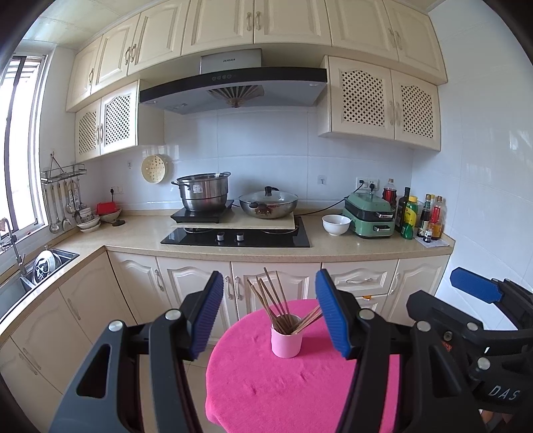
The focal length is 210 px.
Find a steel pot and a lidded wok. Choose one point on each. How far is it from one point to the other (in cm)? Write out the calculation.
Steel pot: pixel (203, 192), depth ≈ 99.2 cm
Lidded wok: pixel (268, 203), depth ≈ 97.0 cm
Difference across the image ≈ 33.4 cm
Depth difference = 99.2 − 97.0 = 2.2 cm
Distance = √(difference across the image² + depth difference²) = √(33.4² + 2.2²) = 33.5 cm
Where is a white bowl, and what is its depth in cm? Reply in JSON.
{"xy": [335, 225], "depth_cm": 97.9}
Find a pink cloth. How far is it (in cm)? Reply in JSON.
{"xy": [300, 386], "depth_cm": 37.5}
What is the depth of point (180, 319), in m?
0.08
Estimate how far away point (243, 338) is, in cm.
53.6
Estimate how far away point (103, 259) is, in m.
0.90
